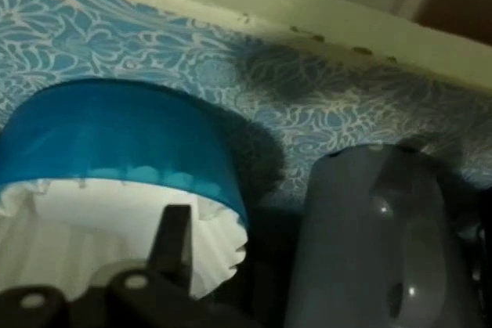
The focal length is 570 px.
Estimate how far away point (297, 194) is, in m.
0.346
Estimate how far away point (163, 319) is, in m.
0.100
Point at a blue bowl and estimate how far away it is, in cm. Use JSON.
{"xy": [100, 129], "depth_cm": 21.5}
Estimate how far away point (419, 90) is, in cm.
23.6
